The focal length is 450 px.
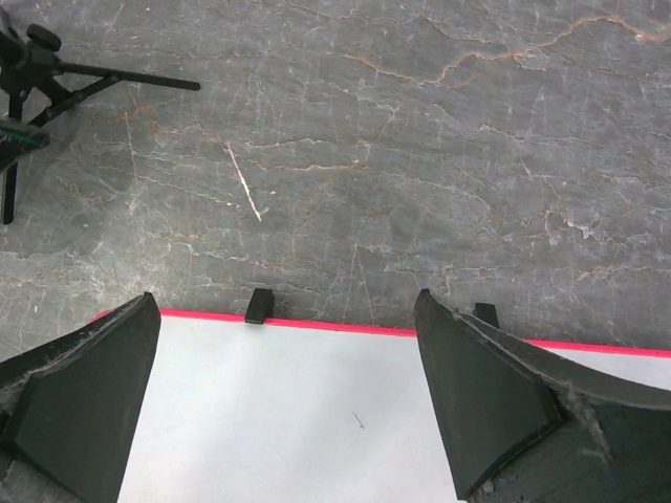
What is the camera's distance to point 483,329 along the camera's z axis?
0.11 metres

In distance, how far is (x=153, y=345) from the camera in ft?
0.45

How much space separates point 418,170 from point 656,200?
177 mm

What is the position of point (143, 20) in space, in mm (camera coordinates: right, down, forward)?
(-161, -194, 364)

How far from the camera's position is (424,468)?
0.25 meters

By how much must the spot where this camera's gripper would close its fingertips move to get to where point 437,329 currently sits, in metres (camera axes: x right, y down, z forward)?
(0.045, 0.005, -0.016)

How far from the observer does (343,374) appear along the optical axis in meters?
0.28

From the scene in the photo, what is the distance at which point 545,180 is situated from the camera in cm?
35.9

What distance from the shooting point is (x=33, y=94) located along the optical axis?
35.1 centimetres

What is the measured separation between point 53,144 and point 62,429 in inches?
13.36

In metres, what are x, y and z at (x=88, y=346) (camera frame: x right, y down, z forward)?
(-0.054, 0.021, 0.094)

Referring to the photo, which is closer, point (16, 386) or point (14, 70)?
point (16, 386)

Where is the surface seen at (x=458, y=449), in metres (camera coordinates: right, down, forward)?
(0.031, 0.050, 0.117)

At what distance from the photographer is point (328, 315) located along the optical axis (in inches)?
13.24

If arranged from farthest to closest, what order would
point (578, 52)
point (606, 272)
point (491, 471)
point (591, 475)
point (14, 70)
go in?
1. point (578, 52)
2. point (606, 272)
3. point (14, 70)
4. point (491, 471)
5. point (591, 475)

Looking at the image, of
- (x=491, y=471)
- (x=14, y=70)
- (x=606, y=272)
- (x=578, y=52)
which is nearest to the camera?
(x=491, y=471)

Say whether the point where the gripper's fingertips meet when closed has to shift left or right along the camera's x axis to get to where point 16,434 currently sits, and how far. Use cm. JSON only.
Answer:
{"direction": "left", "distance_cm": 3.5}

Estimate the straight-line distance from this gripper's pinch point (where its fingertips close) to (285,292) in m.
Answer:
0.19

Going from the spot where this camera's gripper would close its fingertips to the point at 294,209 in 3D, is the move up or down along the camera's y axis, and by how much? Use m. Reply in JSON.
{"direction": "up", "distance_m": 0.050}

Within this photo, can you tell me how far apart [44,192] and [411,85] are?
0.999 feet

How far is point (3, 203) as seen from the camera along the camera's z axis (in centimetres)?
33.2

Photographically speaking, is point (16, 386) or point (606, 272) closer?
point (16, 386)

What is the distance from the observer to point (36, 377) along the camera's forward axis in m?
0.07

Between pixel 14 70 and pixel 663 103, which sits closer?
pixel 14 70

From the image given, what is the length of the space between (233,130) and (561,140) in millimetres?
254

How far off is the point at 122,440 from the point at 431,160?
0.989ft
